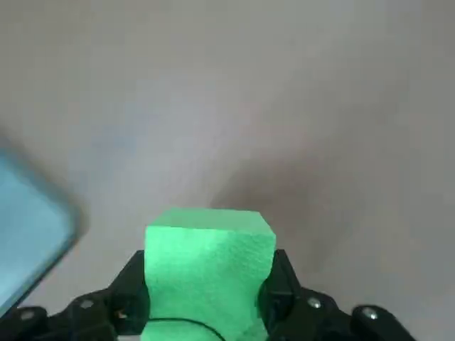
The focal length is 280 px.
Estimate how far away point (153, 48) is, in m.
0.299
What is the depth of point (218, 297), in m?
0.120
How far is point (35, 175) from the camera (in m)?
0.309
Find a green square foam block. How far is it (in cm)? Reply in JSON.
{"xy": [209, 257], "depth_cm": 12.0}
